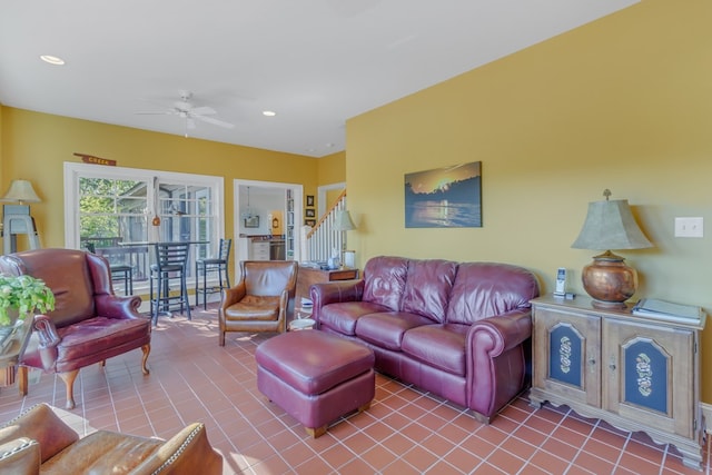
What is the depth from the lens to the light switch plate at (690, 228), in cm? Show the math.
Edge pixels: (674, 227), (703, 227)
Real size across the view ≈ 18.8 cm
Apparent size = 703 − 674 = 29 px
Focal length ≈ 340 px
Depth = focal length × real size / apparent size = 340 × 18.8 / 29 = 220.4 cm
